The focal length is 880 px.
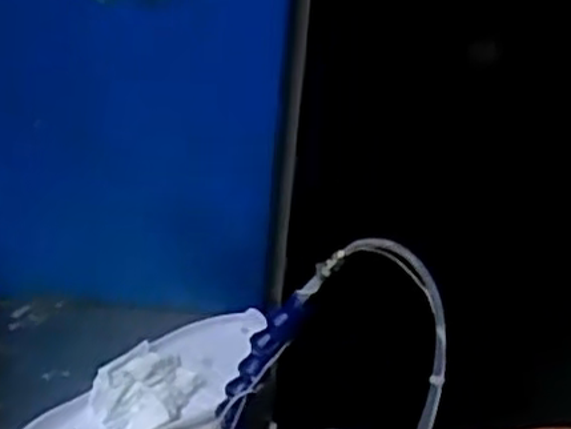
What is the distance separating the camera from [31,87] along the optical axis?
730 mm

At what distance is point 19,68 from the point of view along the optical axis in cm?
71.4

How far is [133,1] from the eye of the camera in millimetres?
689

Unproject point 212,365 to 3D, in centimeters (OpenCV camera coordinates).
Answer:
(-6.4, 13.1, 75.8)

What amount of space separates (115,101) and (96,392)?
0.819 feet

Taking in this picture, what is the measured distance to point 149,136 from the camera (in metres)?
0.809

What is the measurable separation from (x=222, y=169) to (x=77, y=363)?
0.253 metres

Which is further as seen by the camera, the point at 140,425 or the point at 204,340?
the point at 204,340

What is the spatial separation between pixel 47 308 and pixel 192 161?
0.202 m

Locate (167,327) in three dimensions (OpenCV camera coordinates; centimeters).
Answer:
(-11.3, 10.7, 83.0)

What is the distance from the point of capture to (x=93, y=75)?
0.743 metres

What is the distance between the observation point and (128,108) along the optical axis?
30.31 inches

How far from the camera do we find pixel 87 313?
32.28 inches

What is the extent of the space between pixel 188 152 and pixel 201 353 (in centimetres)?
20.4

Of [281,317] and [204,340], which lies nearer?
[281,317]

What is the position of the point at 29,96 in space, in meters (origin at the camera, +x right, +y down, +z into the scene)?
(-0.218, -0.101, 0.744)

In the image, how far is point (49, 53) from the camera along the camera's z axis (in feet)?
2.311

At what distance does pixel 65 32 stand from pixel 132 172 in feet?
0.591

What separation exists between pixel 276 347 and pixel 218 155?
286 mm

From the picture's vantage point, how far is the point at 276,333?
664mm
